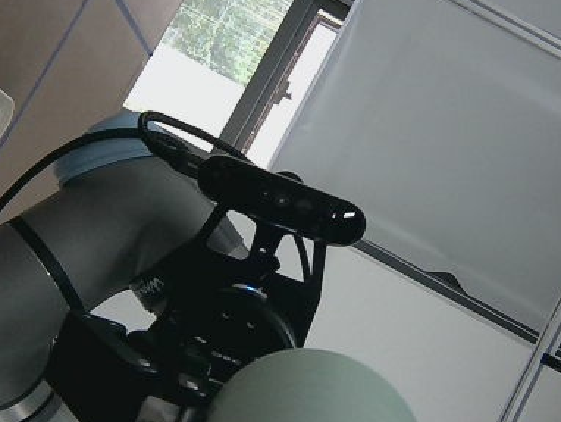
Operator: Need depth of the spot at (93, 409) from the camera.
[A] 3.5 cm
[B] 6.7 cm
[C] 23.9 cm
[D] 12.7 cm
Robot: C
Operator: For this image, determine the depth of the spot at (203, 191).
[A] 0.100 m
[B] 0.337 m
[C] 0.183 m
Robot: B
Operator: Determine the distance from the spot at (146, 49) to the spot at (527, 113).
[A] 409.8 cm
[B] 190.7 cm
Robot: B
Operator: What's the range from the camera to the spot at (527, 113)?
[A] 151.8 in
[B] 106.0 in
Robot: B
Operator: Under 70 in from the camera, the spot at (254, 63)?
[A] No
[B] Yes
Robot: A
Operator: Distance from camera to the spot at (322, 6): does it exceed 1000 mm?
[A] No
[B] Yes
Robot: B
